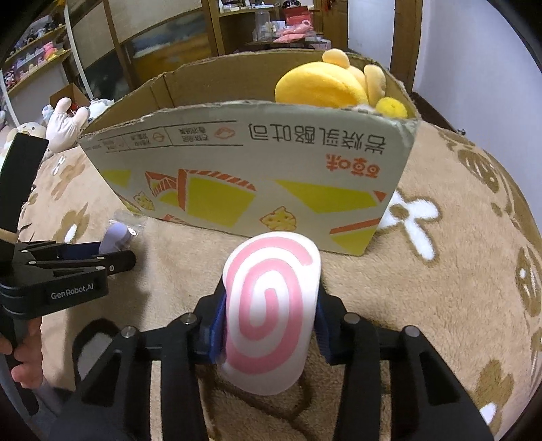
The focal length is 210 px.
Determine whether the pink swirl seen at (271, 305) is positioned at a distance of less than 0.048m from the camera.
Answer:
Nope
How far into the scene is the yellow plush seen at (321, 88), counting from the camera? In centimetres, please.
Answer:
12.0cm
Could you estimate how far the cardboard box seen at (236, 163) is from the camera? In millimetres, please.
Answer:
101mm
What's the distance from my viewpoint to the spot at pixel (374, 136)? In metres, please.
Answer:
0.068m
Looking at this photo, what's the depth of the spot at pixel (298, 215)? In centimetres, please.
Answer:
12.5cm
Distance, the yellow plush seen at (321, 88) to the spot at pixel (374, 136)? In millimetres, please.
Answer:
81mm
